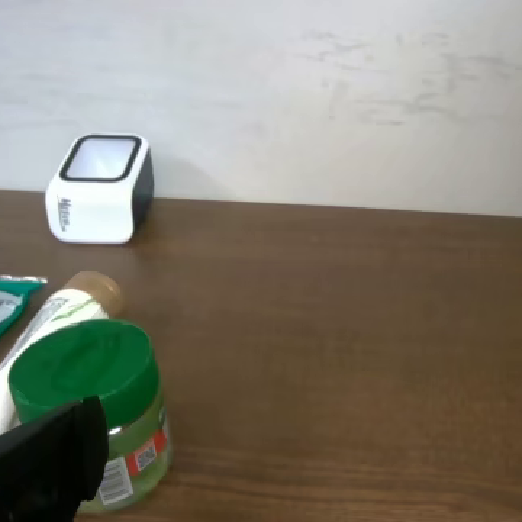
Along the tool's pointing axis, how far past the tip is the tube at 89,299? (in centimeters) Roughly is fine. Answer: 23
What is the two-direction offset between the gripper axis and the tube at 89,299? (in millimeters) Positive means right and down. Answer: [-176, 99]
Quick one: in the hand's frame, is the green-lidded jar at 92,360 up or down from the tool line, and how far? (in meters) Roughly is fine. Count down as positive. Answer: 0.07
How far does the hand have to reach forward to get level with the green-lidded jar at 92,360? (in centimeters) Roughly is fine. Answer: 12
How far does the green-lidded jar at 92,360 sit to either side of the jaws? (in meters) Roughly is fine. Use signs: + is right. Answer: -0.12
